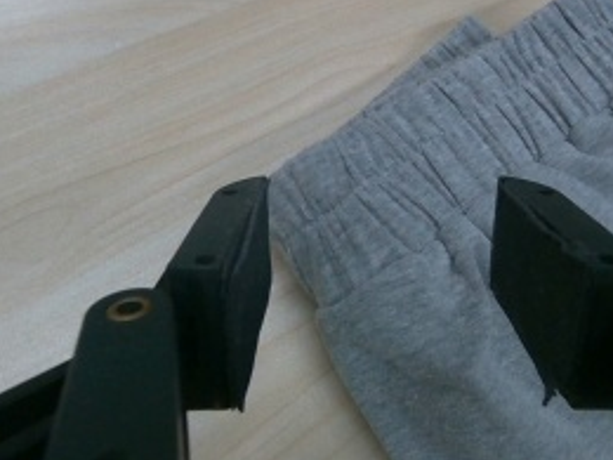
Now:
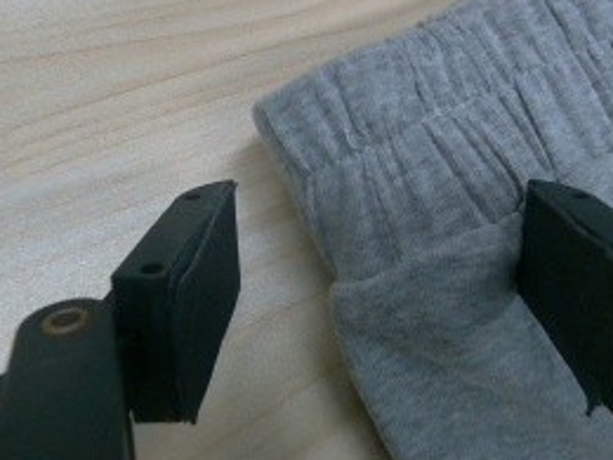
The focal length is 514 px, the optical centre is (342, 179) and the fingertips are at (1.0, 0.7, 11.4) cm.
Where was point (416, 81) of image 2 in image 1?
[346, 165]
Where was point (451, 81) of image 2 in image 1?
[374, 158]
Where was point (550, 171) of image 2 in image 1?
[456, 206]
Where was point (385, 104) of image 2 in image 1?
[327, 185]
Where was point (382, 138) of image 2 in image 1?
[328, 208]
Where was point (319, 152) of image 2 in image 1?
[289, 224]
